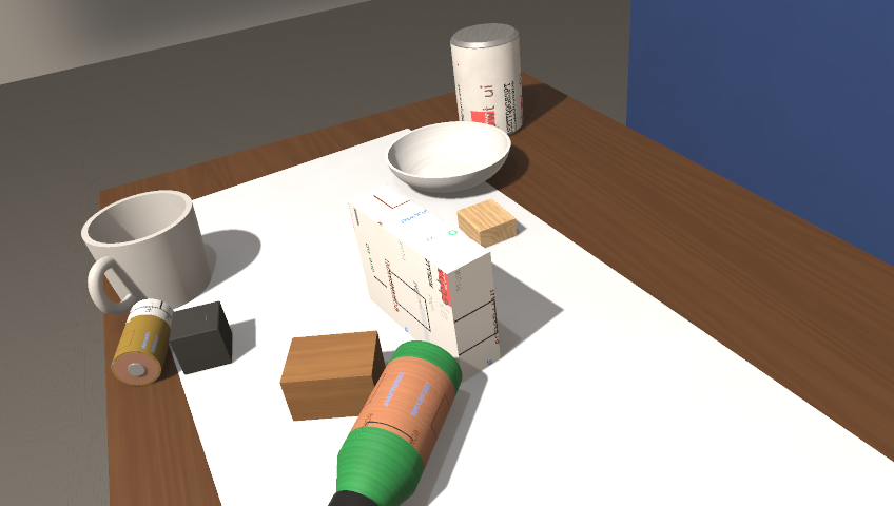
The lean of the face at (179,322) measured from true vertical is 90 deg.
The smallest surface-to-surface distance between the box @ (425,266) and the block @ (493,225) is 0.07 m.
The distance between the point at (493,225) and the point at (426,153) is 0.18 m.
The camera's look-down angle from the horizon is 34 deg.
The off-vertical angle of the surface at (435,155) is 58 deg.
